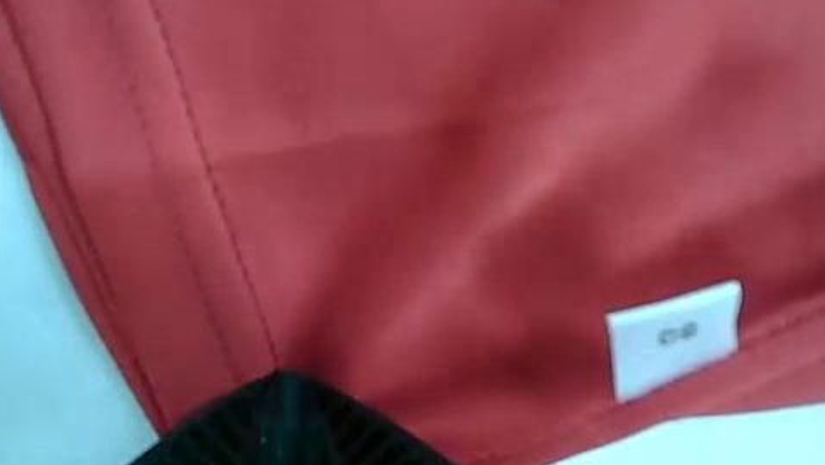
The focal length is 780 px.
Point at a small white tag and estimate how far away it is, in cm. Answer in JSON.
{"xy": [661, 341], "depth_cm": 13.4}
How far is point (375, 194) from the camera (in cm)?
12.1
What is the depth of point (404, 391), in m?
0.132
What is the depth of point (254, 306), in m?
0.122
